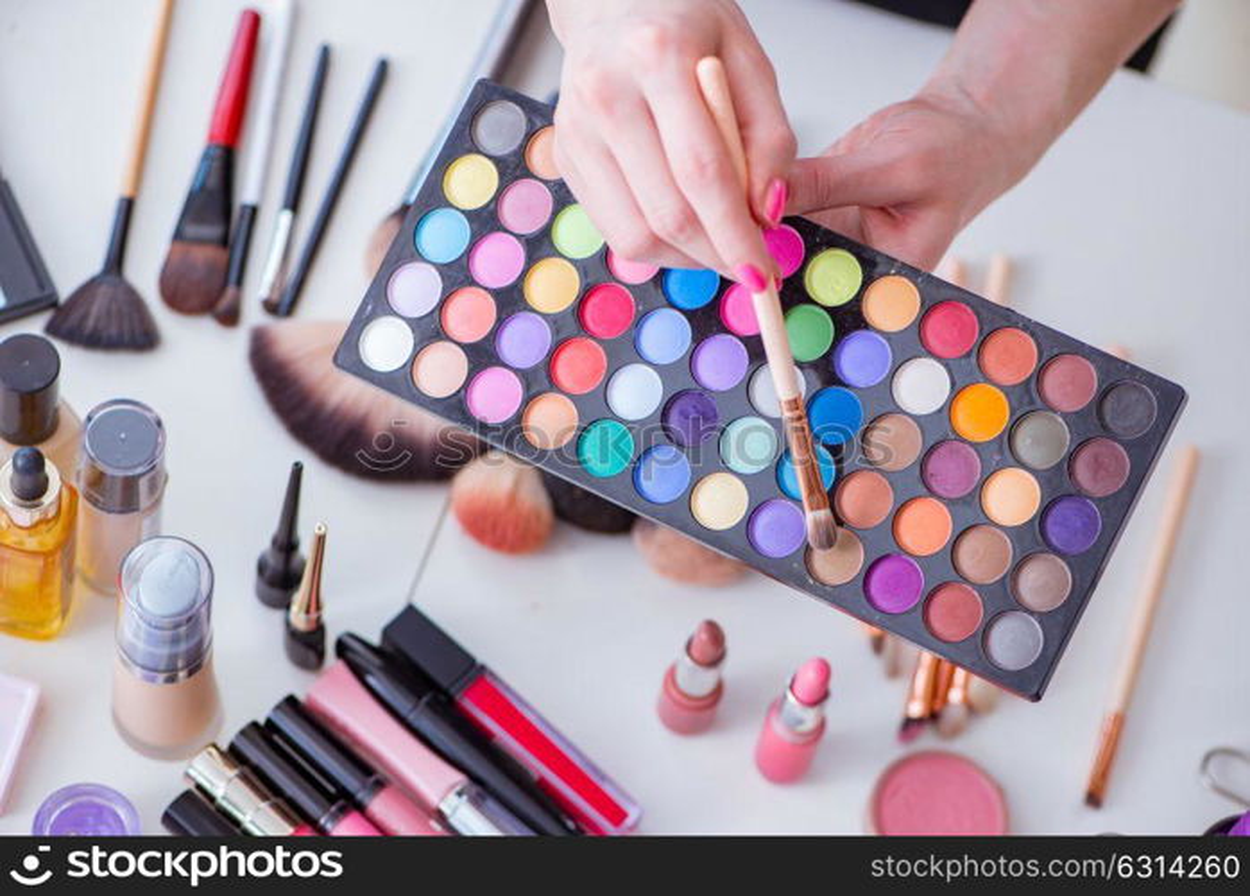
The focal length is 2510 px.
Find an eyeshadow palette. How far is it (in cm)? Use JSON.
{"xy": [701, 427], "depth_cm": 85.2}
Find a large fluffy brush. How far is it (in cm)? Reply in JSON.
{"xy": [210, 189], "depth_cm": 97.9}
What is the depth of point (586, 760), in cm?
91.8
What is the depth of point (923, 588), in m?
0.843
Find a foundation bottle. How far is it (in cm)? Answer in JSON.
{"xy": [165, 651], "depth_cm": 85.5}
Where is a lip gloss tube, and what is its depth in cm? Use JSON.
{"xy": [513, 724], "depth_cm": 91.5}
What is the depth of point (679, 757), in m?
0.936
